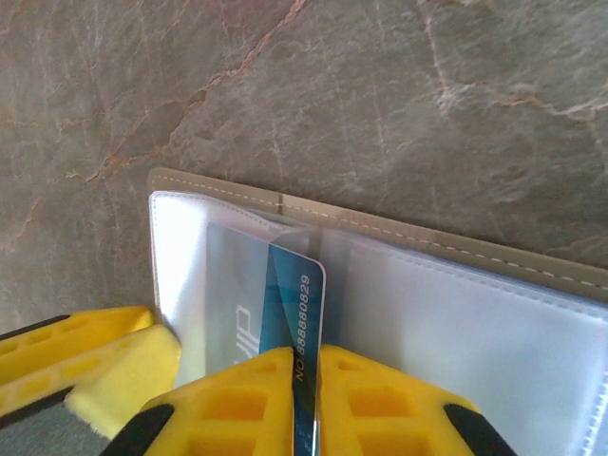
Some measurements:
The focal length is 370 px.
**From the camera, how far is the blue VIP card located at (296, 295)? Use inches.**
3.6 inches

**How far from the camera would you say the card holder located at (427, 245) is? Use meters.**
0.088 meters

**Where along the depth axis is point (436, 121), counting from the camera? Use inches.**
3.3 inches

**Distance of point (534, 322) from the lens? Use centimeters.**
7.2 centimeters

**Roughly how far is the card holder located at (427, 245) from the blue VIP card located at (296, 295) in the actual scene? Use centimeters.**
3.4 centimeters

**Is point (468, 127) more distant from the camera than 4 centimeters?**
Yes

